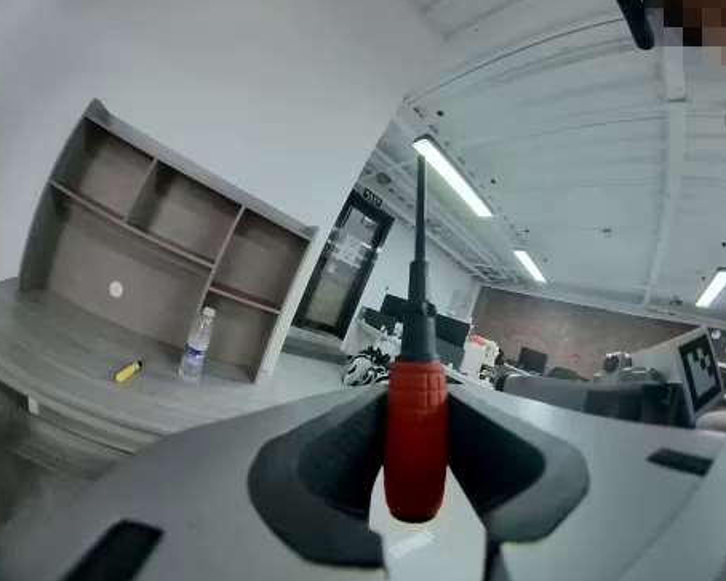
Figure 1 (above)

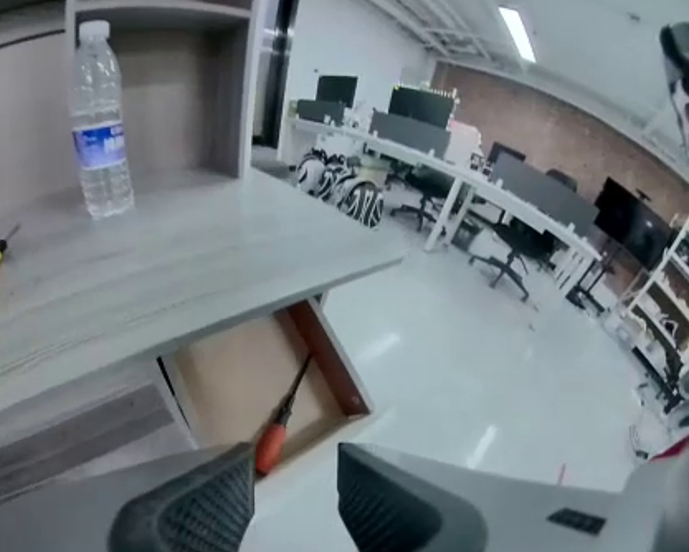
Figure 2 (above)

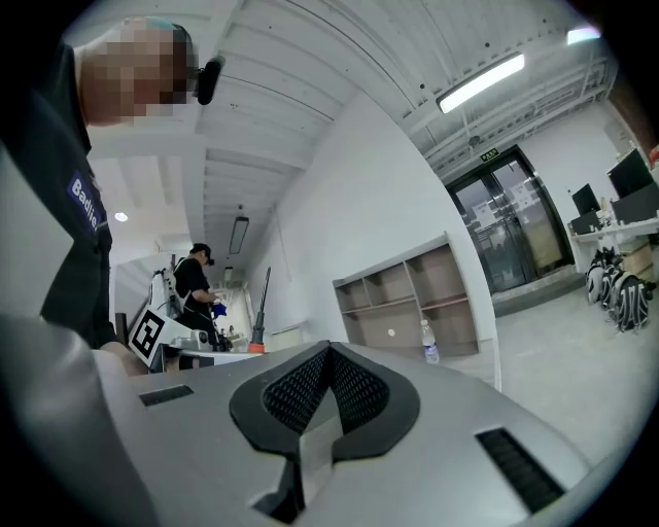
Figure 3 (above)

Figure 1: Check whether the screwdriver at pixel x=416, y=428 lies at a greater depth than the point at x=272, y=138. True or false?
false
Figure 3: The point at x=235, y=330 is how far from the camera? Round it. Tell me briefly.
About 4.3 m from the camera.
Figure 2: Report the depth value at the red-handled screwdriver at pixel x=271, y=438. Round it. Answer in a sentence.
It's 0.2 m away.
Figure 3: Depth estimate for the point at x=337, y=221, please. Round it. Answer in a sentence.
I'd estimate 1.3 m.
